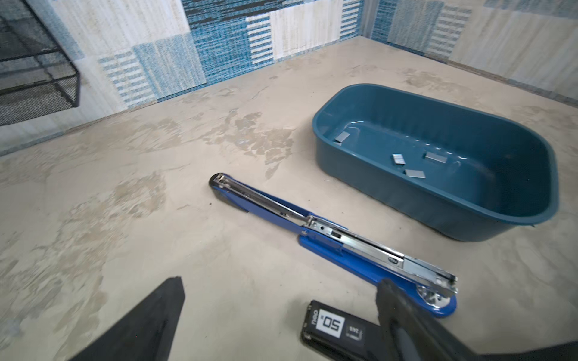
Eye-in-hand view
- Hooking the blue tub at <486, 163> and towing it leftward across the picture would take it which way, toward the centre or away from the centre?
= toward the centre
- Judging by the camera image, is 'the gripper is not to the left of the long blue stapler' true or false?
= false
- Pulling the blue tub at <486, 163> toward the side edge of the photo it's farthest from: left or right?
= left
